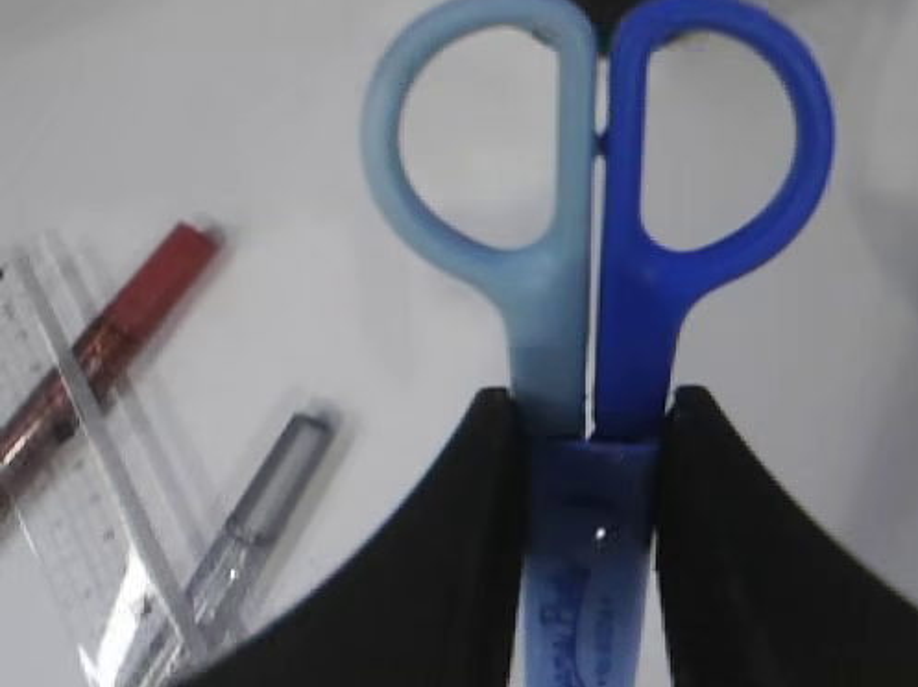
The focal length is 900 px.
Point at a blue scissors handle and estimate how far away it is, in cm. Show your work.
Pixel: (651, 285)
Opposite edges: (604, 213), (804, 223)
Apparent span = √((804 − 604)² + (223 − 213)²) = 200 px
Real span ≈ 2.3 cm
Distance = focal length × real span / apparent span = 900 × 2.3 / 200 = 10.3 cm
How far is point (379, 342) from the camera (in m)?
0.26
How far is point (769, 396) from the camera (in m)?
0.25
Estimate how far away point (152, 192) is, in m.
0.28
